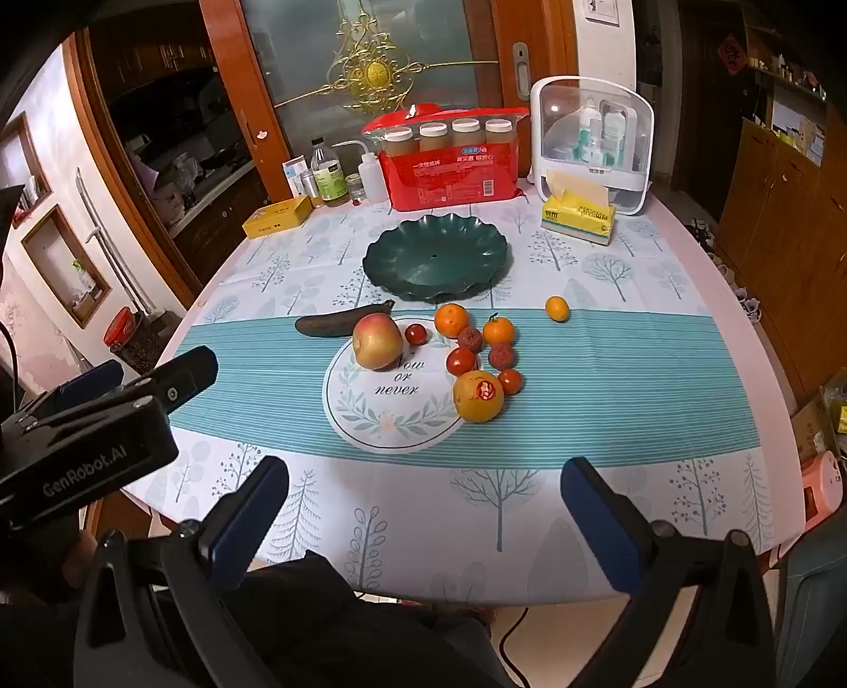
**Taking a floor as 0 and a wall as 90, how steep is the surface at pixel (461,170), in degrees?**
83

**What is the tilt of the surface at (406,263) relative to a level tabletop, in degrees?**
1

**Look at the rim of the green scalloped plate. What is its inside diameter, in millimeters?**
216

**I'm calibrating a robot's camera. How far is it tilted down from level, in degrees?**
49

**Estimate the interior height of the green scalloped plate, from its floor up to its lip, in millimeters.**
17

